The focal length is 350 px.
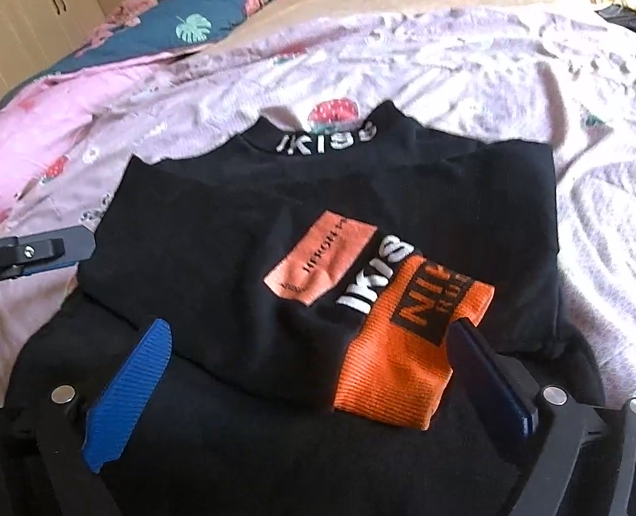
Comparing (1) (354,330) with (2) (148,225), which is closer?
(1) (354,330)

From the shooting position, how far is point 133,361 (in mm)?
87

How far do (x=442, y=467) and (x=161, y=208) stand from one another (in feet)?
0.917

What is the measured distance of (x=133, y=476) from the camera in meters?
0.147

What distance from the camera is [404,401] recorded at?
0.143 meters

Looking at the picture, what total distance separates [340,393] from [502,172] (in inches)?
6.84

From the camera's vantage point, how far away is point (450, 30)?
427 mm

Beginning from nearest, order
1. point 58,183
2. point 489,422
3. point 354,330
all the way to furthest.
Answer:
point 489,422 → point 354,330 → point 58,183

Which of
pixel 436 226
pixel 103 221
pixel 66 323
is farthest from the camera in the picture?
pixel 103 221

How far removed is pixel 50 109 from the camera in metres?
0.594

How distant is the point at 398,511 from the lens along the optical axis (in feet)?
0.377

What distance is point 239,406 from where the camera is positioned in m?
0.165

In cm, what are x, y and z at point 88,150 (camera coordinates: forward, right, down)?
(49.2, -39.9, -17.8)

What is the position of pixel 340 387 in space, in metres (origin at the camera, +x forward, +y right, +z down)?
(0.153, 0.011, 0.060)

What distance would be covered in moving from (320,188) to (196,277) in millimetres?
110

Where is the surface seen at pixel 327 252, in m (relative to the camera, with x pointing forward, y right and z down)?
(0.211, 0.006, -0.003)

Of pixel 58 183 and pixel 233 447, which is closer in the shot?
pixel 233 447

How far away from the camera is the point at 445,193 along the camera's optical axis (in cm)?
21.8

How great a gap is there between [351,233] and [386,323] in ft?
0.218

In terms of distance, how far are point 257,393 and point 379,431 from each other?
2.51 inches

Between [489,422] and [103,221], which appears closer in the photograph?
[489,422]

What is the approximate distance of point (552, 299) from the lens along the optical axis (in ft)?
0.479

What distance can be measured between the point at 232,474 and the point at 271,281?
11.1cm
